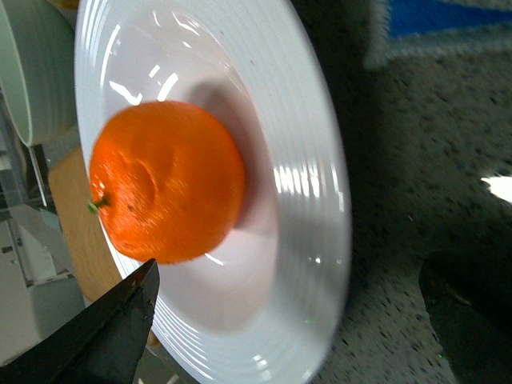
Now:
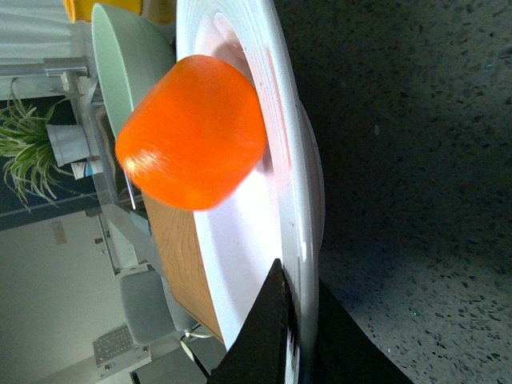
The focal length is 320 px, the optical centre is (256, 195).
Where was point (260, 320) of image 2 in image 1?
on the gripper
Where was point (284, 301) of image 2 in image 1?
on the gripper
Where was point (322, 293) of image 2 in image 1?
on the gripper
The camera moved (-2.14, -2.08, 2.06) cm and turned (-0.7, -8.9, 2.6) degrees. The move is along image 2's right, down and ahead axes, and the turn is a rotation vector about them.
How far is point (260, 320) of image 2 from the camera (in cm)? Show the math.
In image 1: it moves with the camera, so can't triangulate
Depth by eye ~ 7.2 cm
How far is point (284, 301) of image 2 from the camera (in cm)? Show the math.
In image 1: it moves with the camera, so can't triangulate
Depth by eye ~ 7.8 cm
